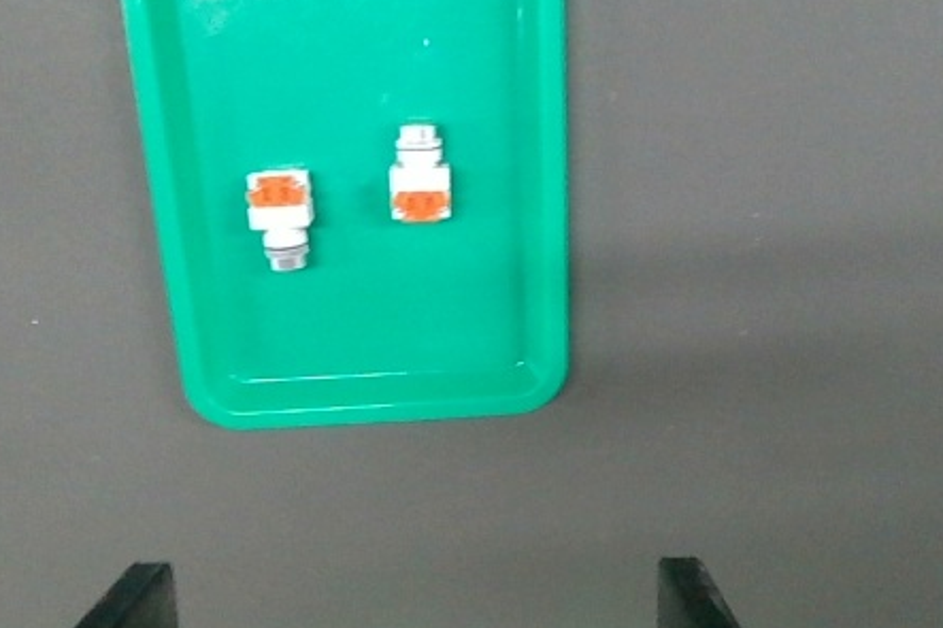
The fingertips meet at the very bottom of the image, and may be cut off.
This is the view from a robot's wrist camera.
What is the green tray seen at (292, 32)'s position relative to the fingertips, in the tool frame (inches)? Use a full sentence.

The displacement from the fingertips to the green tray in the end-effector frame is 4.1 inches to the left, 7.9 inches up and 15.0 inches forward.

